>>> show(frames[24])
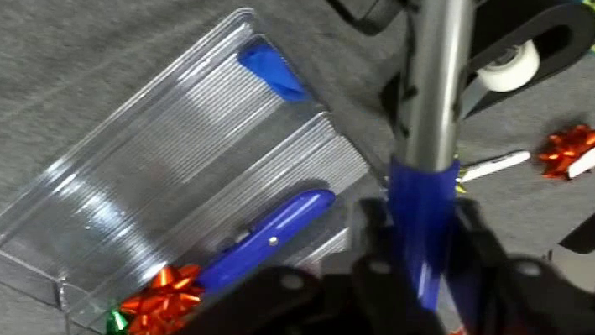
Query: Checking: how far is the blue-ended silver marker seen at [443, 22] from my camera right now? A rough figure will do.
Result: 14 cm
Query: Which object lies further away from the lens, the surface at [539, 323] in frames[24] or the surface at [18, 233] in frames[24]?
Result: The surface at [18, 233] in frames[24]
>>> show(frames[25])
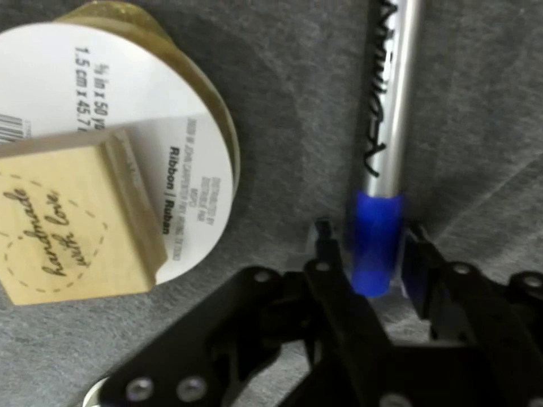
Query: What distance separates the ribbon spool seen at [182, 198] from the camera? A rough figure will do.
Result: 15 cm
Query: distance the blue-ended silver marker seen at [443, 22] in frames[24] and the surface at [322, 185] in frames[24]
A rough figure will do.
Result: 37 cm
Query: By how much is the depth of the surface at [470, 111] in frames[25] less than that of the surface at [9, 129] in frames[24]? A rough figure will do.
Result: 25 cm
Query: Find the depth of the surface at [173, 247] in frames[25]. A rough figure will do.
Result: 16 cm
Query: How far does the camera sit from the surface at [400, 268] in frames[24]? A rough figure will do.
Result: 13 cm
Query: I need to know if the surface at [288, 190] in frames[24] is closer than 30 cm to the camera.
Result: Nope
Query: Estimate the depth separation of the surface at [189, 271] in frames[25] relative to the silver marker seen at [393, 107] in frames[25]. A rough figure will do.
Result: 5 cm
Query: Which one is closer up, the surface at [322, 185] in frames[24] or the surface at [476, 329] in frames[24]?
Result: The surface at [476, 329] in frames[24]
